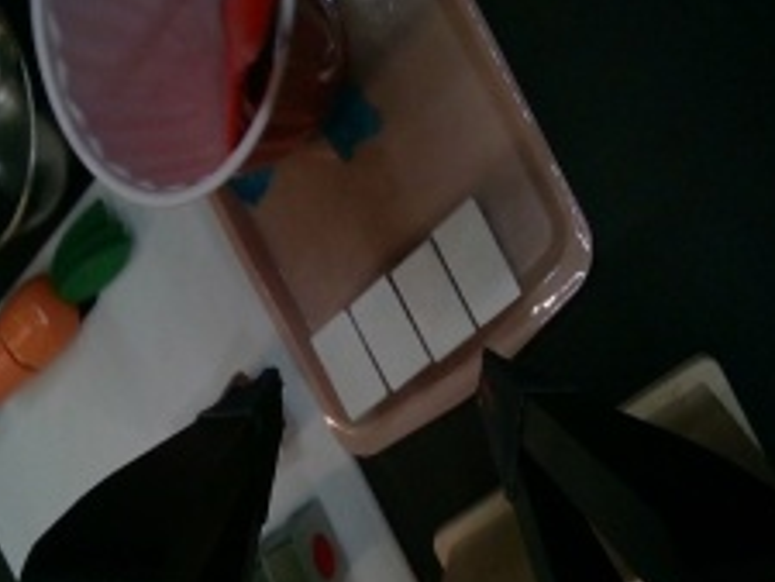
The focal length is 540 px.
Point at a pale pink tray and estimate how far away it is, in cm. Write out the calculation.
Pixel: (456, 125)
Opposite edges: (224, 225), (508, 76)
Size in pixels = sqrt((508 - 224)**2 + (225 - 76)**2) = 321 px
Physical size ~ 15.5 cm
Depth = focal length * physical size / size in pixels = 540 * 15.5 / 321 = 26.1 cm
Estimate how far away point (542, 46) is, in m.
0.245
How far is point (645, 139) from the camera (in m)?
0.238
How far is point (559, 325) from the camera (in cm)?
26.0
